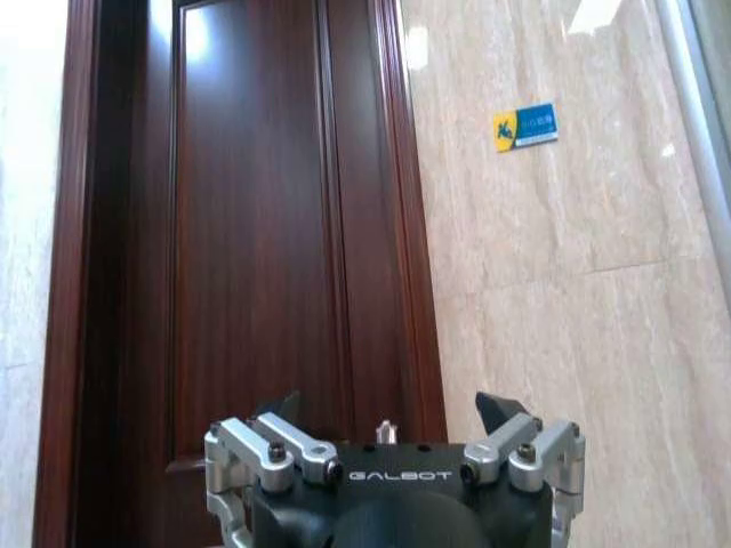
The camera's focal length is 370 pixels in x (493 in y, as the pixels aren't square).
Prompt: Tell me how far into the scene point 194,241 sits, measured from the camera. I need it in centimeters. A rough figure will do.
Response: 93 centimeters

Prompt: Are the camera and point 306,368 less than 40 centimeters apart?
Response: no

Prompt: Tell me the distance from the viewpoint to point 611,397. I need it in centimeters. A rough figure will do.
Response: 64 centimeters

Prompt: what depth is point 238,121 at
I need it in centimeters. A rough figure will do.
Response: 96 centimeters

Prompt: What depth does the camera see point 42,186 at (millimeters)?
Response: 918 millimeters

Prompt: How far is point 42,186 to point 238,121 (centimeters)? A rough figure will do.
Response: 49 centimeters

